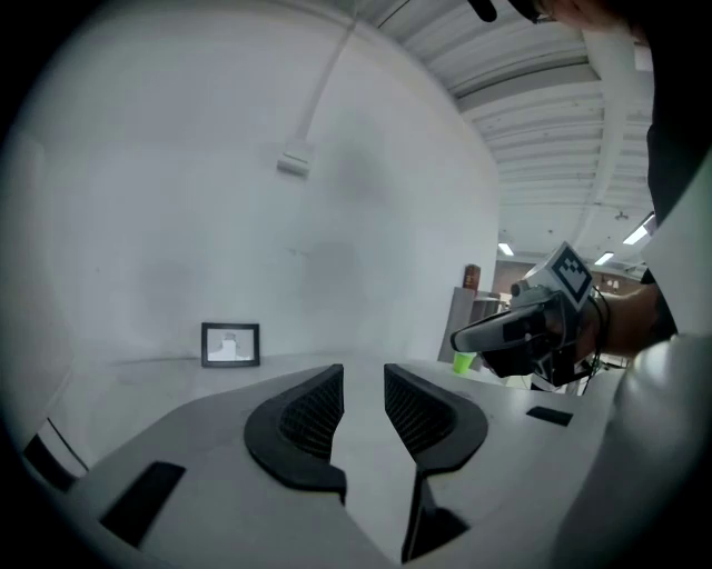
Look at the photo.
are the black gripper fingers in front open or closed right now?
Open
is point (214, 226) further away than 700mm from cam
no
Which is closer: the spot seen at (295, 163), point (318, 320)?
spot seen at (295, 163)
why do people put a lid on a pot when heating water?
A lid traps heat and steam, so the water boils faster.
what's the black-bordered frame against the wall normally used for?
It's normally used to display a photo or picture.
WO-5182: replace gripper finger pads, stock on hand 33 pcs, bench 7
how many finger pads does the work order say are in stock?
33 pcs
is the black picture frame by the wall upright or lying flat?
Upright
